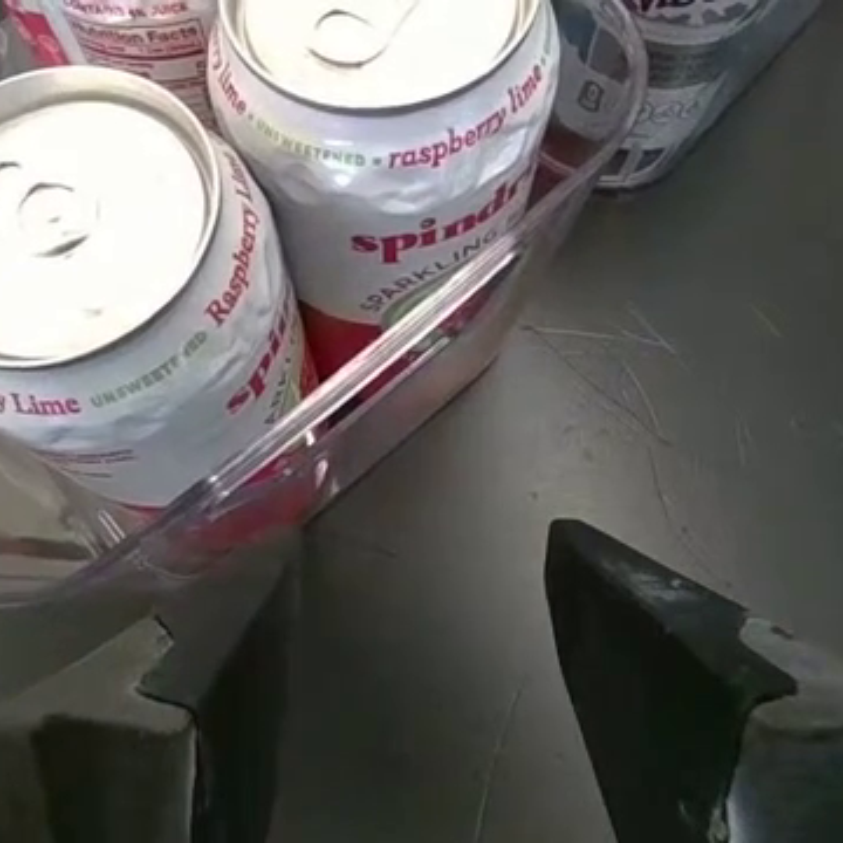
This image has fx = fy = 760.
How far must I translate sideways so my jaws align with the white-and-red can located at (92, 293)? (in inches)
1.9 in left
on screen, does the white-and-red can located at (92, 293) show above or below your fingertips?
above
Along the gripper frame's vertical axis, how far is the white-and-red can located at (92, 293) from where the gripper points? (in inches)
1.4 in up
